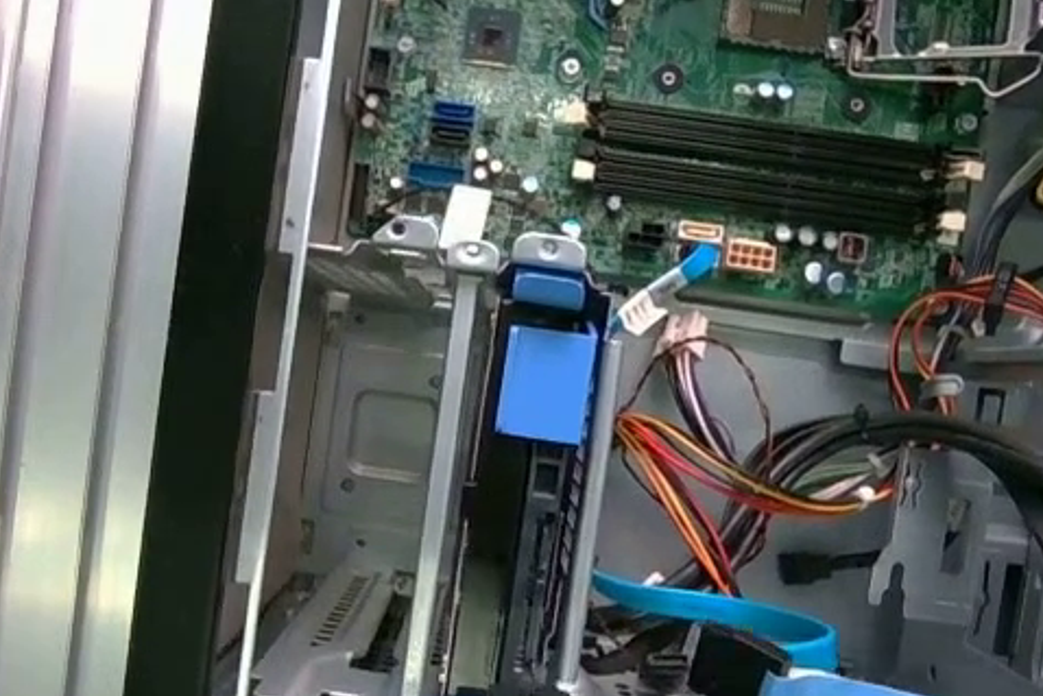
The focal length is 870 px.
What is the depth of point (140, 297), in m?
0.369
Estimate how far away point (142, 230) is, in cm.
36.8
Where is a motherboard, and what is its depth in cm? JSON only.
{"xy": [675, 53], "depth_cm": 34.3}
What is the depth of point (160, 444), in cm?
19.3
